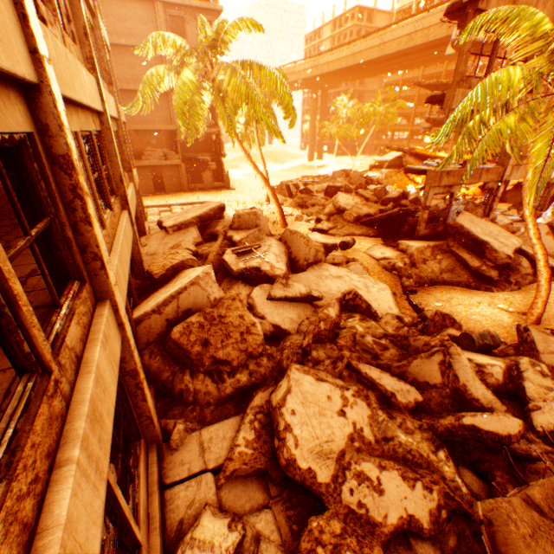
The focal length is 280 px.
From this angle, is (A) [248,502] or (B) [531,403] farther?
(B) [531,403]

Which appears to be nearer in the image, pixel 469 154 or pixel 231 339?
pixel 231 339

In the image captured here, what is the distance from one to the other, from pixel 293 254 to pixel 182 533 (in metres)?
8.17

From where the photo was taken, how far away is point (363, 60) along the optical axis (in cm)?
4562

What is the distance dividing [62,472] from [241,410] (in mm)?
4524

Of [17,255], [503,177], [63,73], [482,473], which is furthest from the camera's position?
[503,177]

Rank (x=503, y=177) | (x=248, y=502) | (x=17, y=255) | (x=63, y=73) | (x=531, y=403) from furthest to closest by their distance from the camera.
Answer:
(x=503, y=177) → (x=531, y=403) → (x=248, y=502) → (x=63, y=73) → (x=17, y=255)

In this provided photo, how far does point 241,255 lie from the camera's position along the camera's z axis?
9.53 m

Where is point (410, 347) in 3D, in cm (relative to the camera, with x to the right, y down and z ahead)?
(314, 166, 651)

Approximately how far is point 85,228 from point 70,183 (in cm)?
50

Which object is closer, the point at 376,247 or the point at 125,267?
the point at 125,267

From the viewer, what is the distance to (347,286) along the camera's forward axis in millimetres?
9898

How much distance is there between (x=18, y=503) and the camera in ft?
4.69

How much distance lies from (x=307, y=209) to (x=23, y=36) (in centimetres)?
1906

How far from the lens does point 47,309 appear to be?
11.6ft

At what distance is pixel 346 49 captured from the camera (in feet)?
158

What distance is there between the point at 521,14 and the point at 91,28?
479 inches

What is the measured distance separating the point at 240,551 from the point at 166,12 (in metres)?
33.6

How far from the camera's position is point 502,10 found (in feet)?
20.9

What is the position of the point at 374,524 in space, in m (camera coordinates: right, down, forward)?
(1.44, 3.64, 4.08)

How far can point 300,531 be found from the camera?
4156 mm

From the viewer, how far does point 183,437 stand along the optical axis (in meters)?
5.29

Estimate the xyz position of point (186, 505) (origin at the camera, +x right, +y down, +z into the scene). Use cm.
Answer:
(-144, 364, 440)
